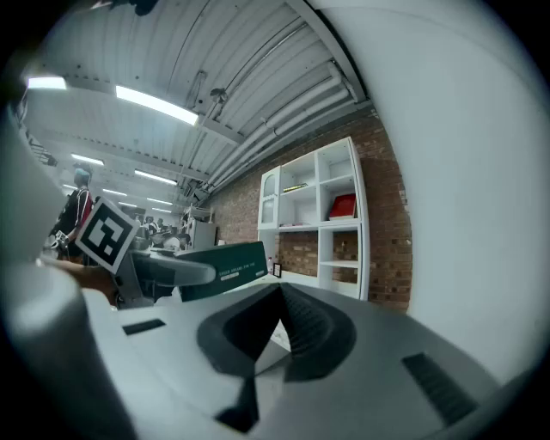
### How far back from the pack at column 226, row 268 is the spot at column 203, row 220 along the optical axis (metres)? Format: JSON
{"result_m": 3.6}

### How far into the scene is the spot at column 206, row 246, counting from the camera (metres)? Format: JSON
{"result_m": 2.9}

### Range to the spot at column 224, row 129 (metres)? Format: JSON
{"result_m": 1.9}

### When you look at this picture and think about how far things are from the camera, which would you say is nearer, the spot at column 370, row 177 or the spot at column 230, row 145? Format: JSON
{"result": "spot at column 370, row 177"}

### What's the distance from my viewpoint to the spot at column 268, row 235 (metres)? Format: JSON
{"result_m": 1.5}

### Let me know the depth of the spot at column 355, row 207. Answer in metres. Format: JSON
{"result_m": 0.8}

